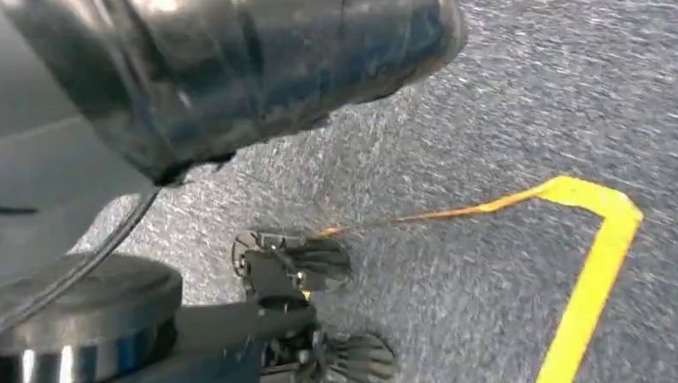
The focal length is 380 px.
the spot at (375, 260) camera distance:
42.3 centimeters
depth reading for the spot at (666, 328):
36.0 centimeters
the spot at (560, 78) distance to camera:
33.5 centimeters
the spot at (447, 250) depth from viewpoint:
40.1 centimeters
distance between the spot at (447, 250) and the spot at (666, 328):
21.9 centimeters
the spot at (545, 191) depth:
36.1 centimeters
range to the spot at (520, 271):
38.7 centimeters
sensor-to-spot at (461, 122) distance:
36.7 centimeters
